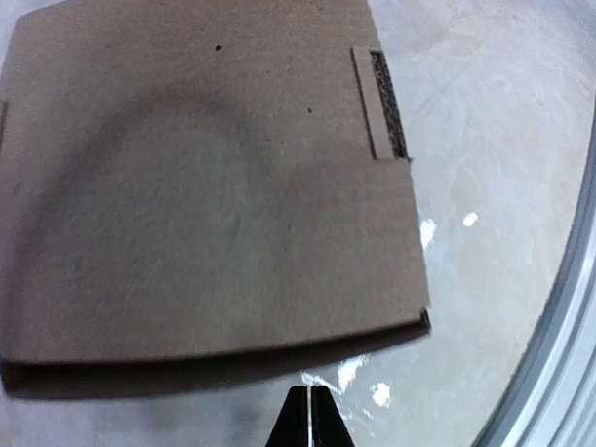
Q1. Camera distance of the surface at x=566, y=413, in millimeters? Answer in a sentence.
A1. Relative to the camera, the surface at x=566, y=413 sits at a depth of 135 millimeters.

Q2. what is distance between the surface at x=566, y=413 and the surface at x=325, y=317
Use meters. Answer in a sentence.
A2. The estimated distance from the surface at x=325, y=317 to the surface at x=566, y=413 is 0.187 meters.

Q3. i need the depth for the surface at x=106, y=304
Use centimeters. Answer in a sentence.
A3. The z-distance from the camera to the surface at x=106, y=304 is 6.4 centimeters.

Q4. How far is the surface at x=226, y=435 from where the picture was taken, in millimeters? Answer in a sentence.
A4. The estimated depth of the surface at x=226, y=435 from the camera is 121 millimeters.

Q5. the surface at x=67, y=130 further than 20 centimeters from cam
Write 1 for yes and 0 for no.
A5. 0

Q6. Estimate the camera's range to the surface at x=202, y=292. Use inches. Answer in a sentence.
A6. In camera coordinates, the surface at x=202, y=292 has a depth of 2.7 inches.

